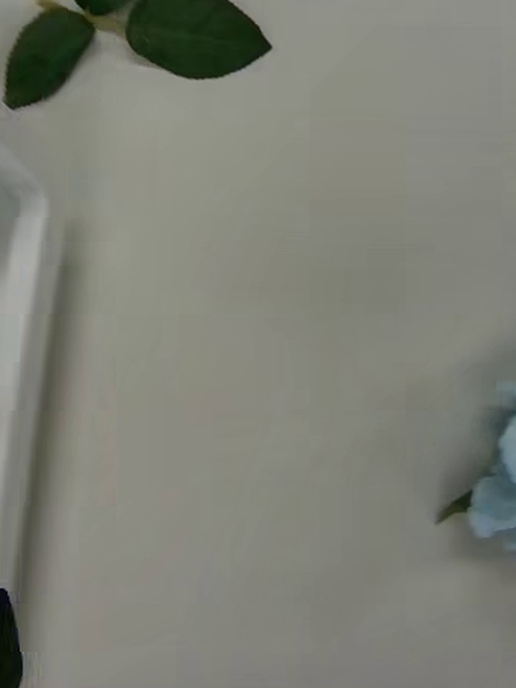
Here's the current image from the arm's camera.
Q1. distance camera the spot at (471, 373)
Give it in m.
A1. Approx. 0.302 metres.

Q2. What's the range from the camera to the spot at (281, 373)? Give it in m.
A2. Approx. 0.289 metres.

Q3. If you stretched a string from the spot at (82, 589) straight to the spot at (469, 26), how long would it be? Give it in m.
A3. Approx. 0.359 metres.

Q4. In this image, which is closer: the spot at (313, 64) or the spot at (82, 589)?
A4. The spot at (82, 589).

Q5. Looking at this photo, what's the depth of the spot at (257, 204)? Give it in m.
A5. Approx. 0.298 metres.

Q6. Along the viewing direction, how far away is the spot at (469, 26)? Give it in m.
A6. Approx. 0.328 metres.

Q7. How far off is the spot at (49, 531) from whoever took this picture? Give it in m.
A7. Approx. 0.266 metres.

